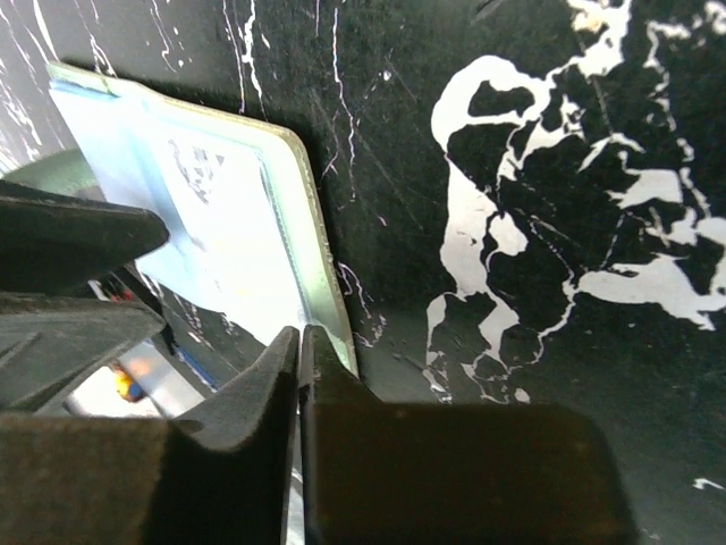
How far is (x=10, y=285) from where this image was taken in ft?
0.60

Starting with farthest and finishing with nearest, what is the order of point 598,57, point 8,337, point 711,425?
point 8,337 → point 711,425 → point 598,57

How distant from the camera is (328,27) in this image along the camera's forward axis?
92mm

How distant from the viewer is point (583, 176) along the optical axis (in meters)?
0.08

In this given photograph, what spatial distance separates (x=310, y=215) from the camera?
0.12 metres

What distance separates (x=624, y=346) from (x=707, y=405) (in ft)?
0.05

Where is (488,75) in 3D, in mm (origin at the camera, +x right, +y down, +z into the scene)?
(19, -30, 76)

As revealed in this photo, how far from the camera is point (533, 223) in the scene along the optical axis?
8.6cm

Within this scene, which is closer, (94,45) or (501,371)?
(501,371)

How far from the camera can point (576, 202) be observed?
7.9cm

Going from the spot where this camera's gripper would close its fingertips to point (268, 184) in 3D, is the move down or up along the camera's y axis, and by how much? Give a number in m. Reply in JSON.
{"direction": "up", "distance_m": 0.042}

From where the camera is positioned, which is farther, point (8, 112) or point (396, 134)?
point (8, 112)

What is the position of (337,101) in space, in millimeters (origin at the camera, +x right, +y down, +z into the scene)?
(-5, -35, 101)

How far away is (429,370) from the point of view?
137 millimetres

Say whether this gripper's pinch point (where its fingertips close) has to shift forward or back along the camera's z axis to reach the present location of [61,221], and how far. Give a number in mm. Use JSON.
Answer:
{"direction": "forward", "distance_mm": 21}

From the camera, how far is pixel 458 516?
30 mm

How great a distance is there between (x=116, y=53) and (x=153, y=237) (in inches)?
2.57

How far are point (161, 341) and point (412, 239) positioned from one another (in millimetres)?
327

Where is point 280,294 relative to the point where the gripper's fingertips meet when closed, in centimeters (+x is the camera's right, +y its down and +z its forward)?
(-0.8, -1.2, 1.3)

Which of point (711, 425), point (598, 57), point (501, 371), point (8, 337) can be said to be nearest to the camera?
point (598, 57)

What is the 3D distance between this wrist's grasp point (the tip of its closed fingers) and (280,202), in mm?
42

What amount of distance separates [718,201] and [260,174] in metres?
0.10

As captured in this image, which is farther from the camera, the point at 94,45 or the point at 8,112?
the point at 8,112

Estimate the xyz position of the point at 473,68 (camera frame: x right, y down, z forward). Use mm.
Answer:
(17, -31, 77)

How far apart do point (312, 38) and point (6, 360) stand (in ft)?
0.43

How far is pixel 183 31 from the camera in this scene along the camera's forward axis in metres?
0.12

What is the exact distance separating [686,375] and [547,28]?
0.192 feet
